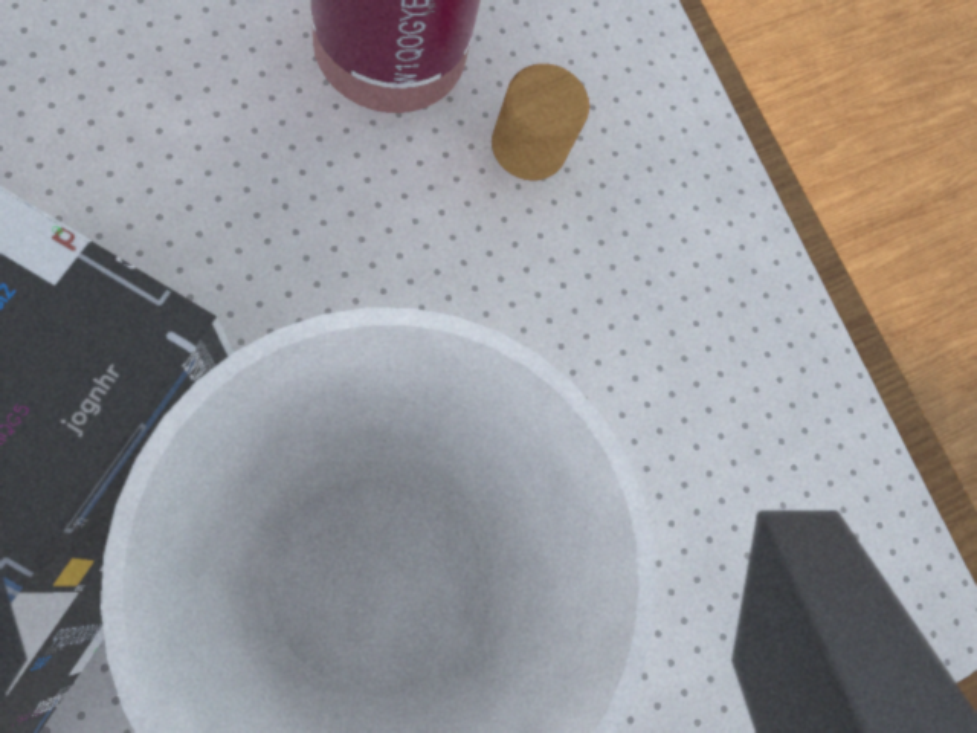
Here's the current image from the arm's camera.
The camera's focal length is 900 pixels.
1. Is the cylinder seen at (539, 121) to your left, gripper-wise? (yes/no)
no
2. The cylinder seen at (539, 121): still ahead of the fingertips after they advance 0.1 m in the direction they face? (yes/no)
yes
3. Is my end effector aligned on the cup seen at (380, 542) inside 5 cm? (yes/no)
no
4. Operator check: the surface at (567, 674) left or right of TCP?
right
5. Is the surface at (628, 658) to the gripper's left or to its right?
right
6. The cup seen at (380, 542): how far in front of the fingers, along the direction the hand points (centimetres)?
around 13.1 cm
